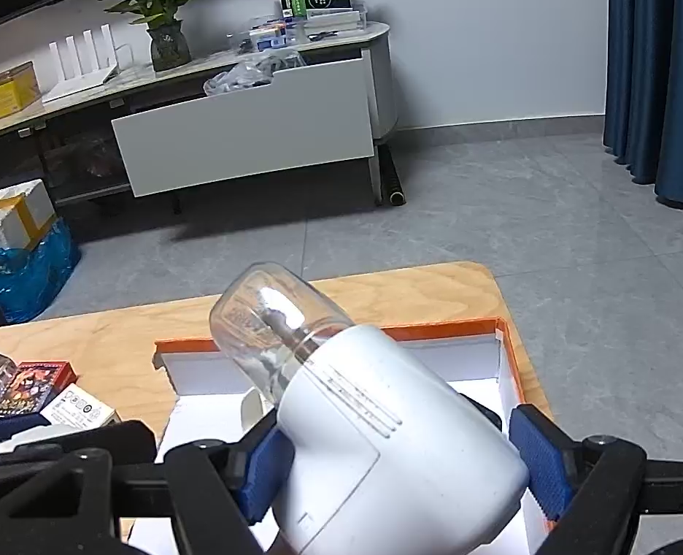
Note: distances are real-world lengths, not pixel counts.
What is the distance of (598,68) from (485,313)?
59.59 inches

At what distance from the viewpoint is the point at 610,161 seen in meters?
1.497

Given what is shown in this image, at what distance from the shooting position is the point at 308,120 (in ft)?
3.936

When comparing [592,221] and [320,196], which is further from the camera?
[320,196]

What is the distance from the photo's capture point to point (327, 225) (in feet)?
4.574

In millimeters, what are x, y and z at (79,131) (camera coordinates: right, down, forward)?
(-738, -403, 1362)

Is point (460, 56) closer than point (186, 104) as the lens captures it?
No

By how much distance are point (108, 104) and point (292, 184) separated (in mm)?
606

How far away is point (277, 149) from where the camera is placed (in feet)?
4.058

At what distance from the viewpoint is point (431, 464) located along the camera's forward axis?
101mm

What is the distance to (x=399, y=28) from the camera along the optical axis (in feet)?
4.997

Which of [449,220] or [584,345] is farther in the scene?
[449,220]

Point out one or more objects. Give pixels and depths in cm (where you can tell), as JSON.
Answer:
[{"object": "clear bottle", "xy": [273, 315]}, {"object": "white plug-in vaporiser", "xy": [397, 431], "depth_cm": 10.4}]

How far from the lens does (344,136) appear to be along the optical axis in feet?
4.016

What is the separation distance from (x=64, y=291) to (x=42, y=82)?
743 mm

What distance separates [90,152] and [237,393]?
50.97 inches

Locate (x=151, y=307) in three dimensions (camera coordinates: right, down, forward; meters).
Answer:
(-0.178, 0.027, 0.488)

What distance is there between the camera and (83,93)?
136.0 cm
